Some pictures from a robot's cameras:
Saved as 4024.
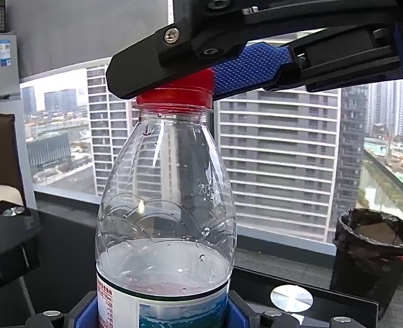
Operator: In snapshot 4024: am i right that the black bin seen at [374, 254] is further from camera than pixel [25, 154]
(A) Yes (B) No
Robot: B
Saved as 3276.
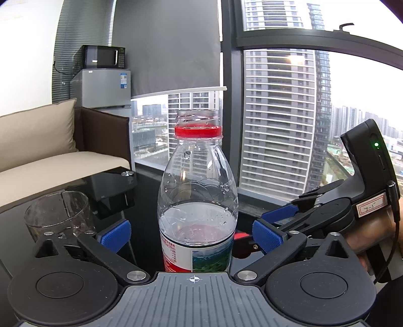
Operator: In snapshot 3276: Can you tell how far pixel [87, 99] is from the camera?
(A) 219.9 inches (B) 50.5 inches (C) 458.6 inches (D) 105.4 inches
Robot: B
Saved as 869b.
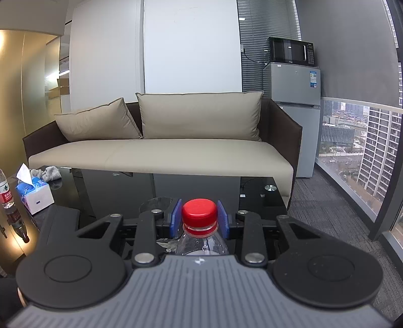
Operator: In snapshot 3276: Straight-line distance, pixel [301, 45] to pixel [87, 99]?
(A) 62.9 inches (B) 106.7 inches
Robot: A
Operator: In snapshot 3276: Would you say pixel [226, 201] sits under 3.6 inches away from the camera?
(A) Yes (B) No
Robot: B
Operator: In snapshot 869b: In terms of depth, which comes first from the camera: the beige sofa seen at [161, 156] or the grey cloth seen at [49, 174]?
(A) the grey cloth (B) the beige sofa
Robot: A
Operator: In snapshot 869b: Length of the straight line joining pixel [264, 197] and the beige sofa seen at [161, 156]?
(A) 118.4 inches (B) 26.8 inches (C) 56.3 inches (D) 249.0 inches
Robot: B
